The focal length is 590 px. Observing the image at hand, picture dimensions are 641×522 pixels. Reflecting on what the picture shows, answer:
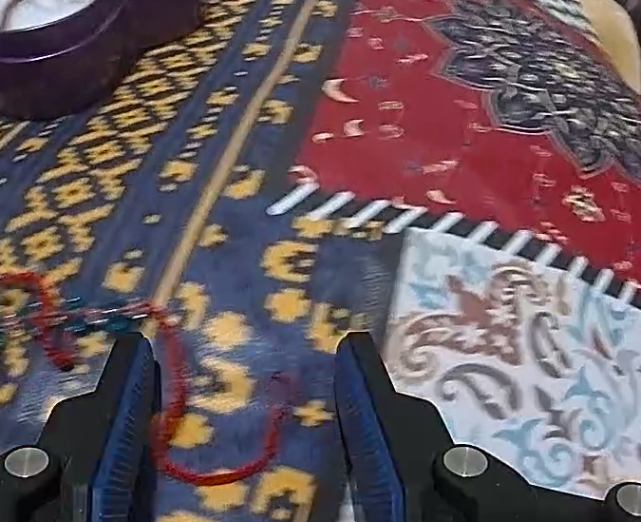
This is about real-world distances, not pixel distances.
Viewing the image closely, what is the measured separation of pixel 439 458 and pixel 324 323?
5.5 centimetres

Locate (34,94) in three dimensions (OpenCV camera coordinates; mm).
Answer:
(-87, -51, 160)

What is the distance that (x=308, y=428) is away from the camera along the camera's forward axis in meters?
0.115

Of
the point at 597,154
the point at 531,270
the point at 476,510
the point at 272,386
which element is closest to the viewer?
the point at 476,510

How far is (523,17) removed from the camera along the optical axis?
242 millimetres

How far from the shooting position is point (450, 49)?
0.208 metres

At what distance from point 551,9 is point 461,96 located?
0.179m

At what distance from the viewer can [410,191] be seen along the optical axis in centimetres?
16.0

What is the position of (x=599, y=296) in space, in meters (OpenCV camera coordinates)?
(0.077, 0.011, 0.149)

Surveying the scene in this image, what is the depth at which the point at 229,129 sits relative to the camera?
0.168m

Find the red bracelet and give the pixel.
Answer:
(177,378)

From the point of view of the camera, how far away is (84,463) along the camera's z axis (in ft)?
0.254

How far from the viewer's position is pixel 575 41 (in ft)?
0.838

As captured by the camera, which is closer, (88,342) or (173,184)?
(88,342)

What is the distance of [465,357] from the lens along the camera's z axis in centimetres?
12.7

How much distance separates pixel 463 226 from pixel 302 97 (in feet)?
0.220

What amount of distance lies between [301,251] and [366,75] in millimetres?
82

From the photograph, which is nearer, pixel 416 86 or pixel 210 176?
pixel 210 176
